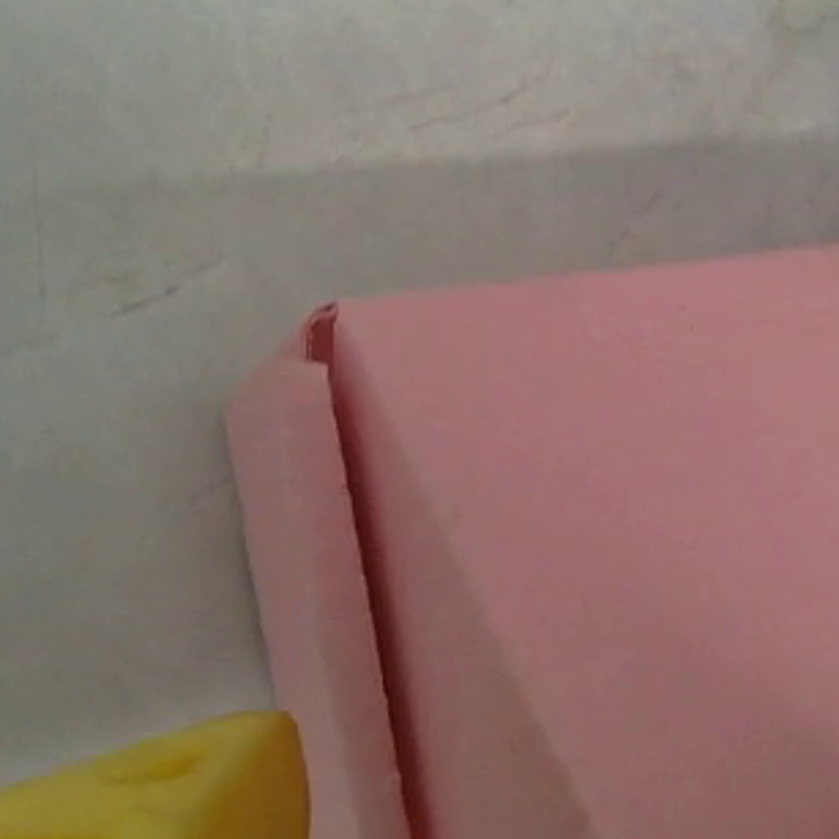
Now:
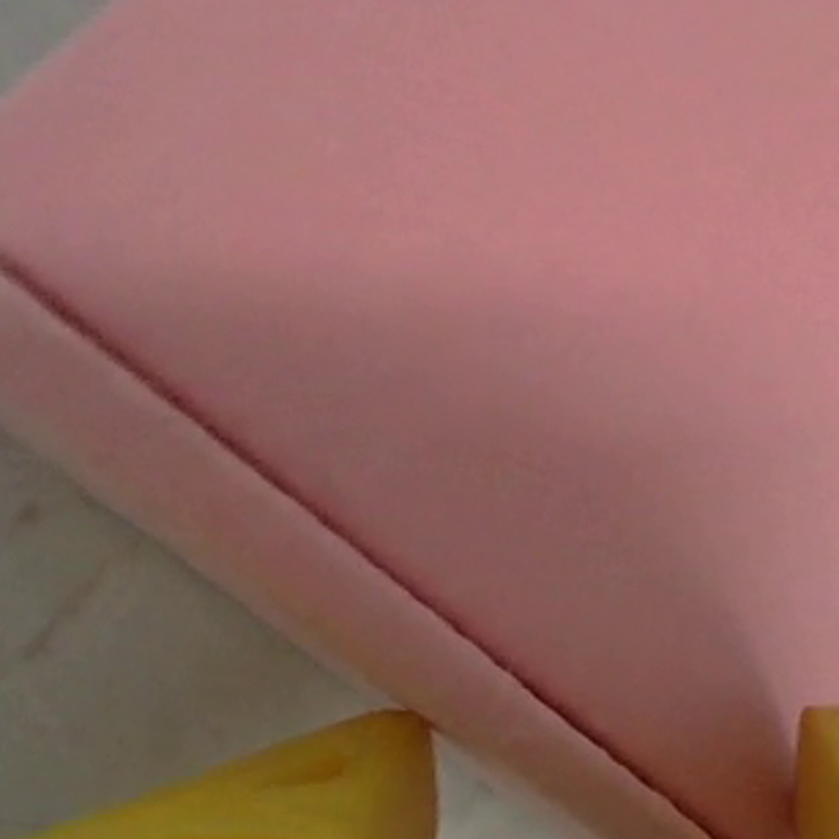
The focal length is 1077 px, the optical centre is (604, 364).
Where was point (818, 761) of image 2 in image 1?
on the gripper
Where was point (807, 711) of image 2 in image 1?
on the gripper
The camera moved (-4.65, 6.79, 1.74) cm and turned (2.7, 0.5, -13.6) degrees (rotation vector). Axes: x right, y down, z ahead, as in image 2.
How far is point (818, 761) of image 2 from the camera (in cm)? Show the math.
Same point in image 1: it moves with the camera, so can't triangulate
Depth ~ 8.5 cm
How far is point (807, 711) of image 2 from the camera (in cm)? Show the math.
Same point in image 1: it moves with the camera, so can't triangulate
Depth ~ 8.9 cm
